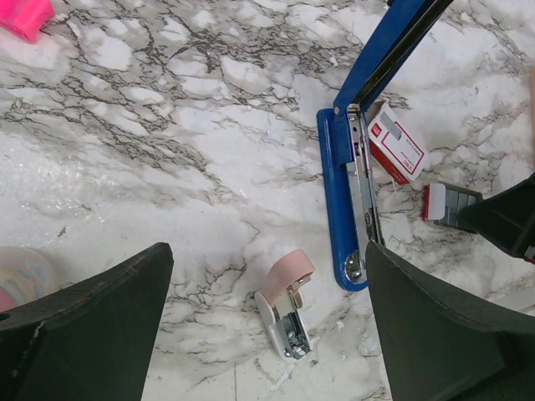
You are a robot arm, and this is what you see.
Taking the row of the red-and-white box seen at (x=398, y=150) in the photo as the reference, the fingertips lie below it.
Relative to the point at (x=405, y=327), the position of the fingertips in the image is higher.
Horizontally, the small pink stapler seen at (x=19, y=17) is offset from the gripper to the left.
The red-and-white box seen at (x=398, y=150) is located 0.207 m from the end effector's fingertips.
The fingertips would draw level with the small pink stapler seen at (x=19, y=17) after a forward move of 0.126 m.
